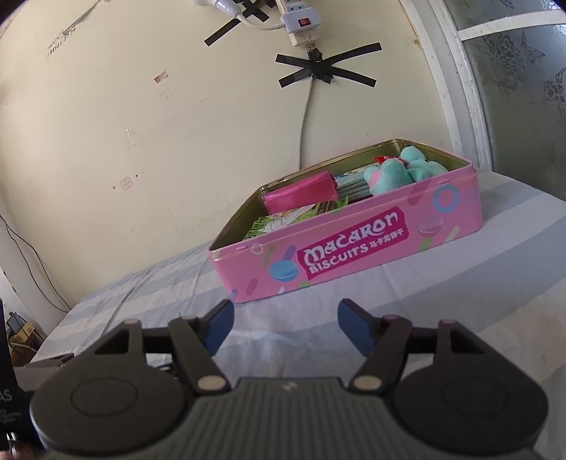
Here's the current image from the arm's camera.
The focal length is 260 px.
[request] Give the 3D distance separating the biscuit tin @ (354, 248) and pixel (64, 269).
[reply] 88.7 centimeters
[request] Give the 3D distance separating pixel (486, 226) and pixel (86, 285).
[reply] 97.6 centimeters
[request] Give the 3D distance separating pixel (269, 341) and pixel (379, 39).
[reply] 58.6 centimeters
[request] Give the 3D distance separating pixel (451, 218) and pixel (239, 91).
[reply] 45.0 centimeters
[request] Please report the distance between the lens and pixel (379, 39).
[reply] 40.4 centimeters
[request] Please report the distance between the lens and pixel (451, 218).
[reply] 22.7 centimeters
